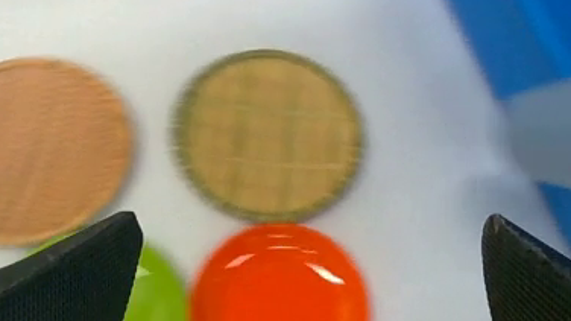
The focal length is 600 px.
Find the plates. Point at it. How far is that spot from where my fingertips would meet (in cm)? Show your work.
Where the fingertips would meet: at (306, 223), depth ≈ 14.9 cm
Plates: at (271, 133), depth ≈ 56.7 cm
Forward = object depth - fingertip depth = 56.7 - 14.9 = 41.8 cm
Right of the fingertips ≈ -5.1 cm
Down from the fingertips ≈ -3.8 cm
Total distance = √(forward² + right² + down²) = √(41.8² + (-5.1)² + (-3.8)²) = 42.3 cm
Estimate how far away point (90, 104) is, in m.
0.539
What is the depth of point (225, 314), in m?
0.492
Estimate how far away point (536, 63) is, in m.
0.514
